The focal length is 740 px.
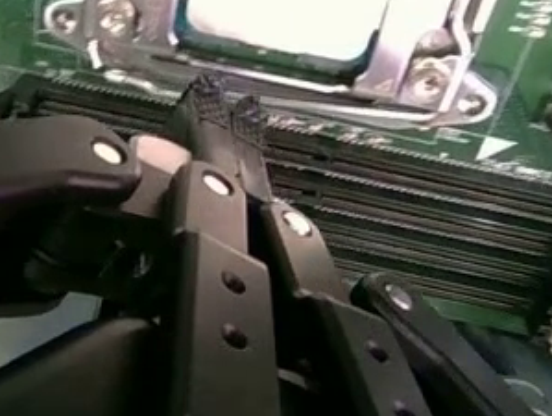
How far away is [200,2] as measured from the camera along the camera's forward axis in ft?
0.50

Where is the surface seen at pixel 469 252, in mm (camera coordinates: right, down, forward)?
(47, 11, 192)

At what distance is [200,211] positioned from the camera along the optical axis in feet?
0.35

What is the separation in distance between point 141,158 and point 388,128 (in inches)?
2.81

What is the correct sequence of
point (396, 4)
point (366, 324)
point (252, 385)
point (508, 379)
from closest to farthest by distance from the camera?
point (252, 385)
point (366, 324)
point (396, 4)
point (508, 379)

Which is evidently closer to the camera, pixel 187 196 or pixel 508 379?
pixel 187 196

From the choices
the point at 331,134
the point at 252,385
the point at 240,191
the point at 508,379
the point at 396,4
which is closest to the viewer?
the point at 252,385

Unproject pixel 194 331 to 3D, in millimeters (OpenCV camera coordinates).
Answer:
(-9, 13, 79)

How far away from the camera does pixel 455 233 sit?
190 millimetres

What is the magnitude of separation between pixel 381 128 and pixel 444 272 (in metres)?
0.04

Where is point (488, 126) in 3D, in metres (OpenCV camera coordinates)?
(0.047, -0.019, 0.175)

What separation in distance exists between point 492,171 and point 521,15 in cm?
3.8

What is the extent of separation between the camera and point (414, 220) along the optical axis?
188 mm

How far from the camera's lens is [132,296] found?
108 millimetres

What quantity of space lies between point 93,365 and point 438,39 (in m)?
0.11

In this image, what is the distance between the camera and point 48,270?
103 mm

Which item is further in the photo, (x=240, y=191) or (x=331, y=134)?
(x=331, y=134)

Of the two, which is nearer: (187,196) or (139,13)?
(187,196)

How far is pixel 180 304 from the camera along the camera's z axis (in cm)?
8.4

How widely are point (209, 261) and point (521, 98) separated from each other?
0.10m

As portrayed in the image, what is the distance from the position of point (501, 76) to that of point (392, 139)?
1.05 inches

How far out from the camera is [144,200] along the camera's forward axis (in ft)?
0.37

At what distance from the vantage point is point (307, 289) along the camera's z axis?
0.358ft
